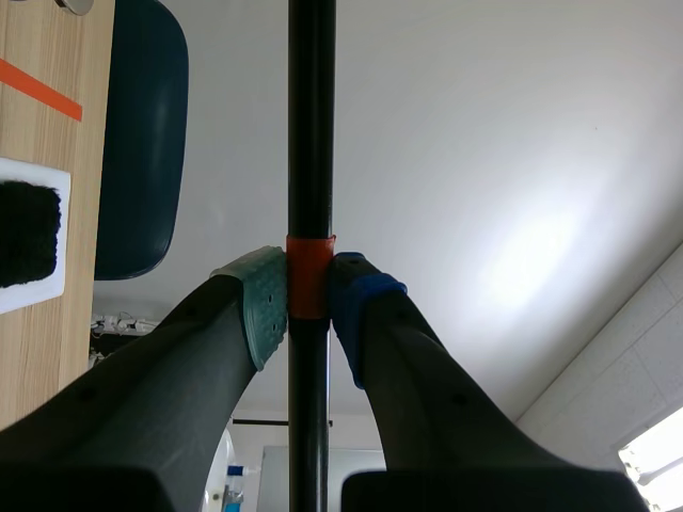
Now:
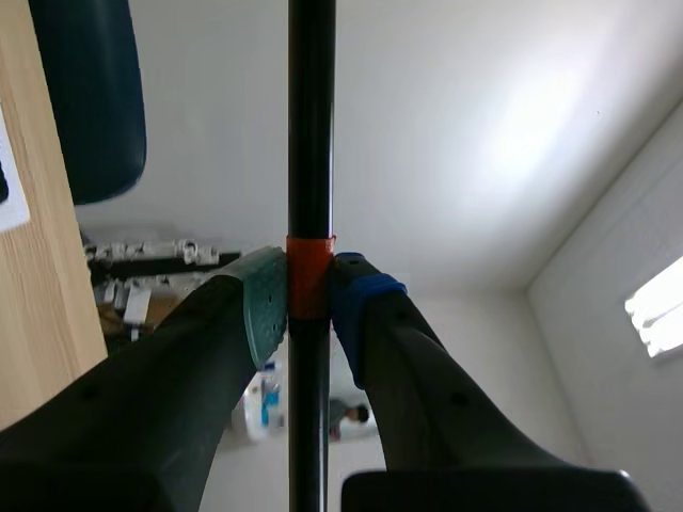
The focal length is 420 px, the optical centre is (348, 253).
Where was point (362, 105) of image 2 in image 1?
[372, 221]
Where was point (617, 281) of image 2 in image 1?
[610, 426]
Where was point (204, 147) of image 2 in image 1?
[218, 238]
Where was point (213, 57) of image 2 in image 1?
[244, 161]
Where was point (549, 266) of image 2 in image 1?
[540, 400]
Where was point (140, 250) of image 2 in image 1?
[132, 325]
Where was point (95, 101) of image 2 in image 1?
[138, 192]
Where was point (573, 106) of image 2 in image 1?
[568, 248]
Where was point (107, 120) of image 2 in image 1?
[144, 208]
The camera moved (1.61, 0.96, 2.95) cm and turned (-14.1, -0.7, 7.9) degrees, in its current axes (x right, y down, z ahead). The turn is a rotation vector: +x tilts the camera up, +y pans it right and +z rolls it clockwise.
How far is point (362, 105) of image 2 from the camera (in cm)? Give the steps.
In image 1: (372, 221)
Lens distortion: small
Corrected for the turn = (372, 221) rotated by (14.1, 0.7, -7.9) degrees = (366, 109)
Disparity in x = 366 - 362 = 4 px, too small to triangulate
Depth: about 143.2 cm
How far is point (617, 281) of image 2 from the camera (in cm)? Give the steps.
In image 1: (610, 426)
Lens distortion: small
Corrected for the turn = (610, 426) rotated by (14.1, 0.7, -7.9) degrees = (616, 280)
Disparity in x = 616 - 617 = -1 px, too small to triangulate
Depth: about 211.9 cm
